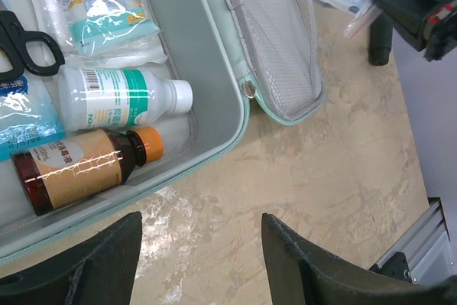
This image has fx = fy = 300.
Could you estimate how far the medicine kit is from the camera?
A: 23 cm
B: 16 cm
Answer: A
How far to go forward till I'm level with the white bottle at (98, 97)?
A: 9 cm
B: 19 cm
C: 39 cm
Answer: A
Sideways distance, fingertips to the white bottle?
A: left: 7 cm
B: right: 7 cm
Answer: A
